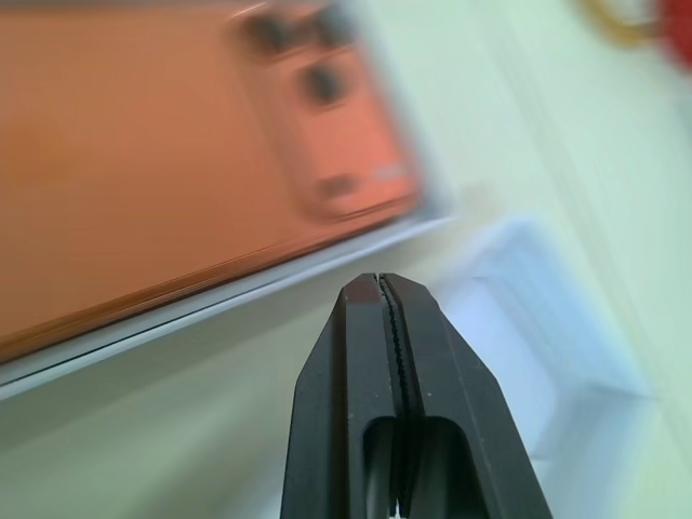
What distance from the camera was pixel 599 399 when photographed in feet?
0.634

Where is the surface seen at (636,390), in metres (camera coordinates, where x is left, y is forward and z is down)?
(-0.146, 0.208, 0.065)

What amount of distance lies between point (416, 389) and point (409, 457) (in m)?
0.010

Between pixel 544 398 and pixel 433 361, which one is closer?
pixel 433 361

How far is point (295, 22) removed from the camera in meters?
0.147

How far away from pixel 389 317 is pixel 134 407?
7.2 cm

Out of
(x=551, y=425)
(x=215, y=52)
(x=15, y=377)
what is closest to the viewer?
(x=15, y=377)

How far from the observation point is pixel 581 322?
0.204 metres

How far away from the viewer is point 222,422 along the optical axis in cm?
11.5

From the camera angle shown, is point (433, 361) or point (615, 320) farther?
point (615, 320)

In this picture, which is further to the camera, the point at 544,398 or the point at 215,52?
the point at 544,398

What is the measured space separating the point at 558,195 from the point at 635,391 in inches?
4.16

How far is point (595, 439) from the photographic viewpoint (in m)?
0.184

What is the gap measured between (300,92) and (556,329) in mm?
151

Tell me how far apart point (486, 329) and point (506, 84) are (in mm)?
144

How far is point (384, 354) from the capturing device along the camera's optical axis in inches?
2.67

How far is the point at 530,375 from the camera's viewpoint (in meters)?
0.177

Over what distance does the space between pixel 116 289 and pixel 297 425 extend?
6.1cm

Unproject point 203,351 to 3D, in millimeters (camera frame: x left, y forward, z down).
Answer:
(37, 116, 25)

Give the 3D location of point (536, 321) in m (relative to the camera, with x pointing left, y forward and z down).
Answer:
(-0.087, 0.187, 0.028)

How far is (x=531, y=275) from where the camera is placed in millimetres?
195

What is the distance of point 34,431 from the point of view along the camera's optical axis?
0.095 m

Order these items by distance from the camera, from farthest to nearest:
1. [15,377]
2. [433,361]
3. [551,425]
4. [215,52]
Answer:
1. [551,425]
2. [215,52]
3. [15,377]
4. [433,361]
